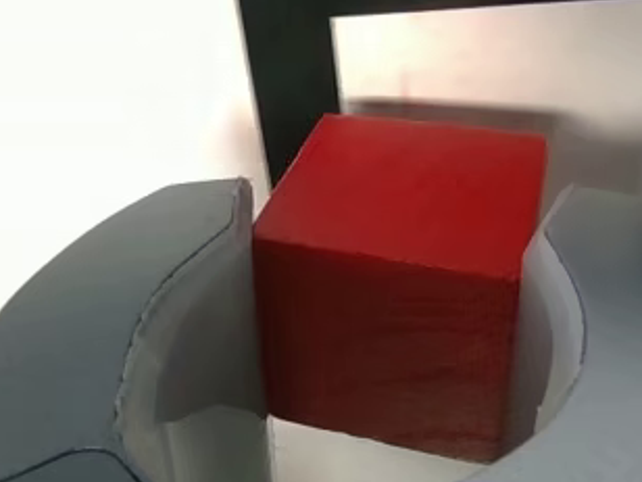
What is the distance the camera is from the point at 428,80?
159mm

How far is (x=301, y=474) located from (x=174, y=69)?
12.4 centimetres

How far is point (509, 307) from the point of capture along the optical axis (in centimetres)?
11.0

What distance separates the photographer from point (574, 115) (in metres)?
0.16

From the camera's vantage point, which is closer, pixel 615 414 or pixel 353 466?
pixel 615 414

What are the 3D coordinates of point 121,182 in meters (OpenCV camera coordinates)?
(-0.046, -0.014, 0.187)

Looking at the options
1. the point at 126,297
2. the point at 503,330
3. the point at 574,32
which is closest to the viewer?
the point at 126,297

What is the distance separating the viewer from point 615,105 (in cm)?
15.4

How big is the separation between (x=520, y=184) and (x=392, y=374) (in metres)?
0.03

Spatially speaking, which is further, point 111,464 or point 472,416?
point 472,416

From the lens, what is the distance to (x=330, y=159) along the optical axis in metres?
0.13

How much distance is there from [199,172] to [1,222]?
59 millimetres

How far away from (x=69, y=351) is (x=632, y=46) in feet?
0.37

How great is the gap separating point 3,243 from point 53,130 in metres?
0.04

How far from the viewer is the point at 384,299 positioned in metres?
0.11

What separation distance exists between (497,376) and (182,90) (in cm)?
9.1

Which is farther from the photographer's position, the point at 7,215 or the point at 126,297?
the point at 7,215

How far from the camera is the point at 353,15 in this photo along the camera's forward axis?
0.505ft

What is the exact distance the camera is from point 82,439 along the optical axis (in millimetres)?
75

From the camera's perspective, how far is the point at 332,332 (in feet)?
0.39

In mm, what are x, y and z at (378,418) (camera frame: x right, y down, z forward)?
(9, 27, 126)

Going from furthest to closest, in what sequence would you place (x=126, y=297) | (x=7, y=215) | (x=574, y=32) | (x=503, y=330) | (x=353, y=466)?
(x=353, y=466), (x=7, y=215), (x=574, y=32), (x=503, y=330), (x=126, y=297)

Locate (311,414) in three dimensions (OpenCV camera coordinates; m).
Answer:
(-0.002, 0.027, 0.128)
